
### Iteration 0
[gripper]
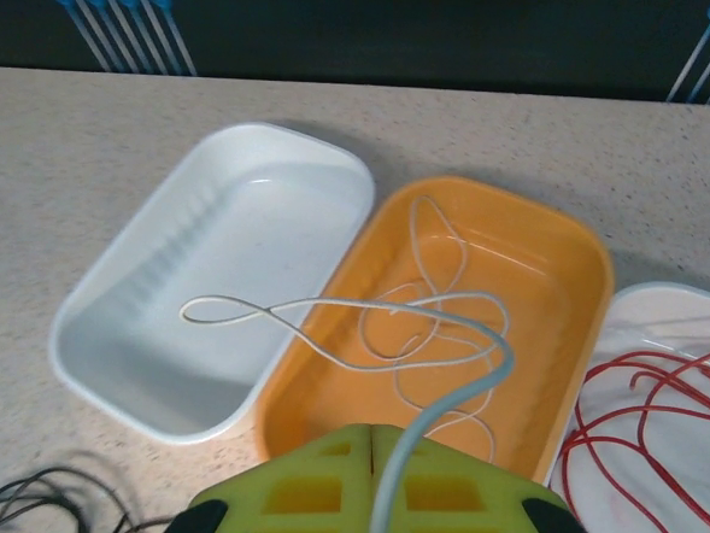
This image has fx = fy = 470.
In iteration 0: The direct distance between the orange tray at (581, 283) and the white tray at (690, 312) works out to 7 centimeters.

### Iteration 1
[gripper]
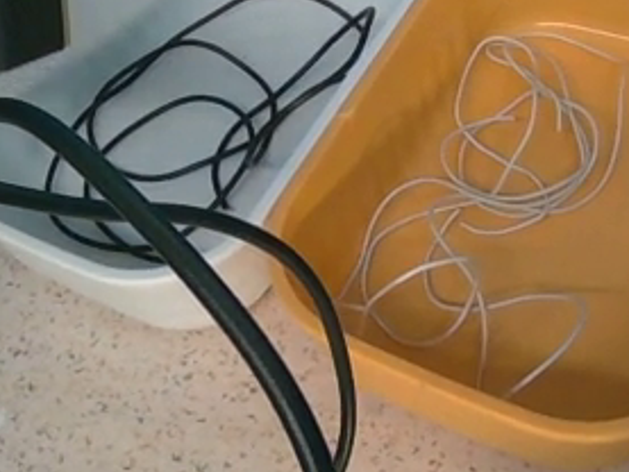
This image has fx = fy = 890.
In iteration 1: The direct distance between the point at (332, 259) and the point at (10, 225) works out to 13 centimeters.
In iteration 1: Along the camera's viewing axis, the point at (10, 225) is 35 centimeters out.
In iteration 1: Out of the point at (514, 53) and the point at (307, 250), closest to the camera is the point at (307, 250).
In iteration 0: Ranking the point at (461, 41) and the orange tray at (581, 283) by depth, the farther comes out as the point at (461, 41).
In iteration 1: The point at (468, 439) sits 34 centimeters from the camera.
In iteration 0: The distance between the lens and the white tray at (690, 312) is 30 centimeters.
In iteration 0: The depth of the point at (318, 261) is 40 centimeters.
